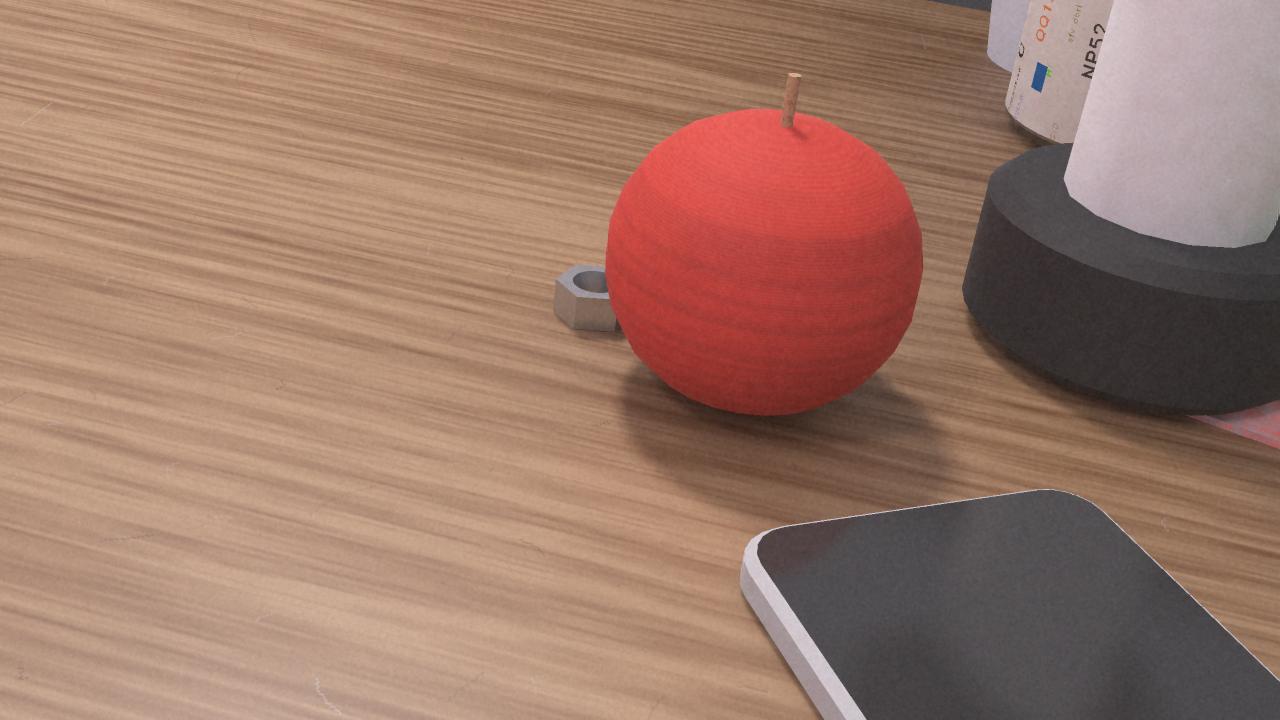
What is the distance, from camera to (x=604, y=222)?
14.45 inches

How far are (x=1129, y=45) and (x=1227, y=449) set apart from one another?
89mm

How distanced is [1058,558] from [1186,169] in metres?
0.099

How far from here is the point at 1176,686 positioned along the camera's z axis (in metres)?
0.220

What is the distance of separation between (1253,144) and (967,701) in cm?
14.8

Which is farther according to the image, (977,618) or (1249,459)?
(1249,459)

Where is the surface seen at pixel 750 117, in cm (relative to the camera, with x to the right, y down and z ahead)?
(2.2, -4.8, 27.6)

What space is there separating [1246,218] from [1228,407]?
0.135 feet

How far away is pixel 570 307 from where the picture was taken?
12.37 inches

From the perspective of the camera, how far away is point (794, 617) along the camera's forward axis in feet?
0.737

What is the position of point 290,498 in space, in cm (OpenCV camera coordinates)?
(-6.2, 2.5, 25.0)

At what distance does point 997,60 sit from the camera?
529mm

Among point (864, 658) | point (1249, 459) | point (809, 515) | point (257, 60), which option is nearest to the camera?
point (864, 658)

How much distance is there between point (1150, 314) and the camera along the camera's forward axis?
294 mm

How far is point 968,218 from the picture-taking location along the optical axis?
1.302ft

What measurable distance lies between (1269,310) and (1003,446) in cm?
6.3

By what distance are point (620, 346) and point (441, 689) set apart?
0.114m

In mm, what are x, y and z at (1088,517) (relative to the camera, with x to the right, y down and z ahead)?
(83, 29, 259)

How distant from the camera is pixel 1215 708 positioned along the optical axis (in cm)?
21.7

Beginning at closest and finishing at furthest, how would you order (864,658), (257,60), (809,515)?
1. (864,658)
2. (809,515)
3. (257,60)

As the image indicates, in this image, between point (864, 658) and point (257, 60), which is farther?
point (257, 60)

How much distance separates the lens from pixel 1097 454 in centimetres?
29.4

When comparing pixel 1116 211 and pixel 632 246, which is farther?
pixel 1116 211
